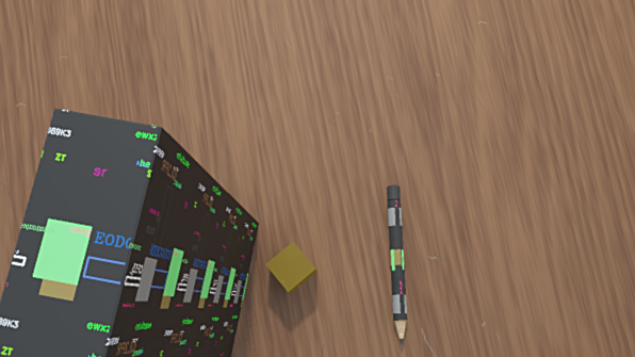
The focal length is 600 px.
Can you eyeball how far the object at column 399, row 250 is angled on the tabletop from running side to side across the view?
88°
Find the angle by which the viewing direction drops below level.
78°
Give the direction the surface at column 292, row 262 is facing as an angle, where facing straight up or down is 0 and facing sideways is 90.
0°
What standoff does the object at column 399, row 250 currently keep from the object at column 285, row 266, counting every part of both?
55 mm
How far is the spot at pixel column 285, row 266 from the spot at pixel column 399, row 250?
86 mm
